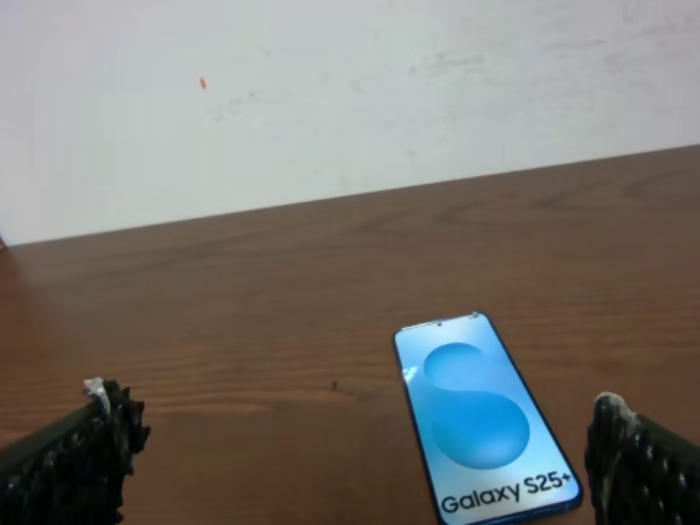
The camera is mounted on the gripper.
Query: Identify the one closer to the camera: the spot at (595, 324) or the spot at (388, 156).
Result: The spot at (595, 324) sits closer.
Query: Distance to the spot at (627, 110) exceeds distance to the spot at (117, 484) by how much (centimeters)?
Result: by 45.6 cm
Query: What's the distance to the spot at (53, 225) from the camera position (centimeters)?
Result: 67.1 cm.
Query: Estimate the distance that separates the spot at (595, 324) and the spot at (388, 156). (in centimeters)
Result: Best guess: 33.8 cm.
